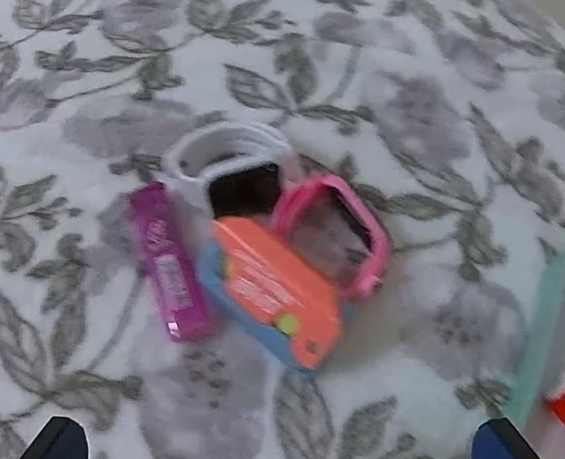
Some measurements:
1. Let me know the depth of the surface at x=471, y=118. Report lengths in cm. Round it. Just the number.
28
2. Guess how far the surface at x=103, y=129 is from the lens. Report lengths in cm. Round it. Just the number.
26
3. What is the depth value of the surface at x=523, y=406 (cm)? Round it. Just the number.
18
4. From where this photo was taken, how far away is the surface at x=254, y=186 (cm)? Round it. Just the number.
23
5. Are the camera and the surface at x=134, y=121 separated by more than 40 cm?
no
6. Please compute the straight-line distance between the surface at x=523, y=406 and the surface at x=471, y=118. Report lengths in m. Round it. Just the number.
0.18
